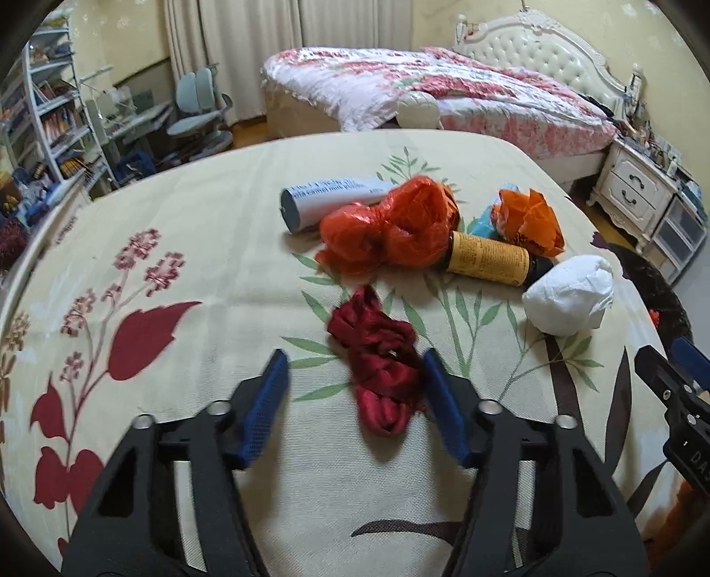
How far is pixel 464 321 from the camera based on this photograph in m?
0.14

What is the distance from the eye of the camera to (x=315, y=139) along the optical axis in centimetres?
29.7

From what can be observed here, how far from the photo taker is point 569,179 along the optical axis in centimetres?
102.4

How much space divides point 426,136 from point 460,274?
0.751ft

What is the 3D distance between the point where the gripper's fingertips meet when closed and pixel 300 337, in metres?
0.03

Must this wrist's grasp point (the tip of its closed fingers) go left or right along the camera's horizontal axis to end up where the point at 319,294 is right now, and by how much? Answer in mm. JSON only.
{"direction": "left", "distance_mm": 20}

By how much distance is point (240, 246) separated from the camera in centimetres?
18.0

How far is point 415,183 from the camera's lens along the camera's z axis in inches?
4.98

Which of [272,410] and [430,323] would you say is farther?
[430,323]

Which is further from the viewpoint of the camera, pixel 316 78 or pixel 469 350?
pixel 316 78

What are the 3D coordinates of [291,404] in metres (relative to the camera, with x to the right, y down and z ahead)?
(-0.029, 0.053, 0.113)

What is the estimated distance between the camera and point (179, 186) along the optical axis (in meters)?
0.26

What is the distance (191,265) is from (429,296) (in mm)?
163

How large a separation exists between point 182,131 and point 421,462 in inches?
91.88

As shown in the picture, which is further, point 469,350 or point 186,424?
point 469,350

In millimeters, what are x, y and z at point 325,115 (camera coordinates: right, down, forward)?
(-89, -494, 675)

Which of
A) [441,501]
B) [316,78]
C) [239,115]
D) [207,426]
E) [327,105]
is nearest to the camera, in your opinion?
[207,426]

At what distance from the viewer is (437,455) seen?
0.316 ft

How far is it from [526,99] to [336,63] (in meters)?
0.80

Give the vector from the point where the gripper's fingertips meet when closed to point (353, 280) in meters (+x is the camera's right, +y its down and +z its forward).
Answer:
(-0.001, -0.039, 0.025)

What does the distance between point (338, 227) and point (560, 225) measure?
200mm

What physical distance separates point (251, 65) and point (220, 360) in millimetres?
2875

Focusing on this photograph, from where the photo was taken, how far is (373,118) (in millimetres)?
512

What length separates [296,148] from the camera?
28.3 centimetres

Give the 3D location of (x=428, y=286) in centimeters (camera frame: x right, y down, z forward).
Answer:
(4.1, 0.0, 15.2)

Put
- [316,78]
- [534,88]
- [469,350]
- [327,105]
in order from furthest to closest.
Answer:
1. [534,88]
2. [316,78]
3. [327,105]
4. [469,350]

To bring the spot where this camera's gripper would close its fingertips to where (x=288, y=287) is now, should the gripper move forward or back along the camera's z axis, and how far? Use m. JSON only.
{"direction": "forward", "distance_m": 0.024}
